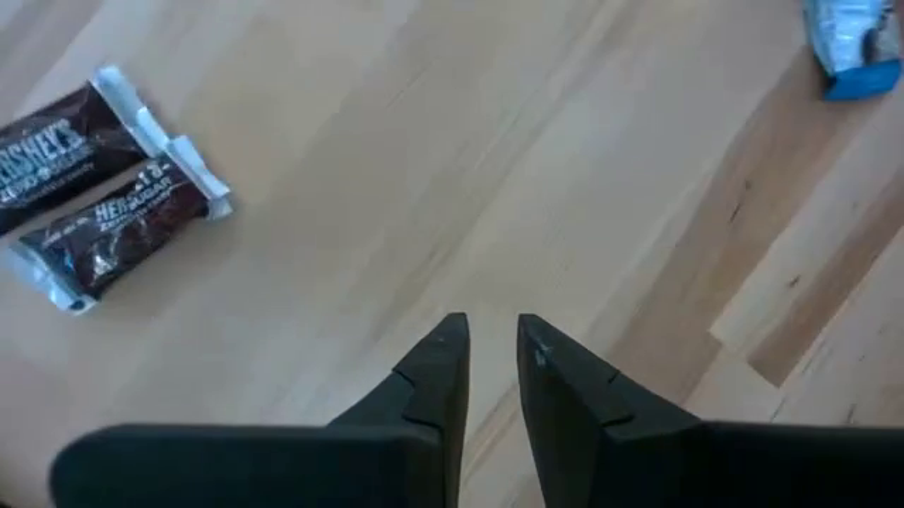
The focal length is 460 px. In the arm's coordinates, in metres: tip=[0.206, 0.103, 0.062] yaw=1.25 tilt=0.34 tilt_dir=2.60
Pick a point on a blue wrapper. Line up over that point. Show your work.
Blue wrapper: at (855, 41)
Where the gripper would land: (465, 300)
Error right in the image ≈ 0.158 m
Error up in the image ≈ 0.105 m
Image right, in the arm's axes = (cos(yaw), sin(yaw)) = (cos(1.25), sin(1.25)) = (0.315, 0.949)
Image up, in the arm's axes = (-sin(yaw), cos(yaw)) = (-0.949, 0.315)
Move = error right × image right + error up × image up = 0.158 × (0.315, 0.949) + 0.105 × (-0.949, 0.315) = (-0.050, 0.183) m
Goal = tip + move = (0.206, 0.103) + (-0.050, 0.183) = (0.156, 0.286) m
Distance to move = √((-0.050)² + 0.183²) = 0.190 m
Lined up to begin with (within 0.02 m)? 0.190 ≥ 0.02, so no
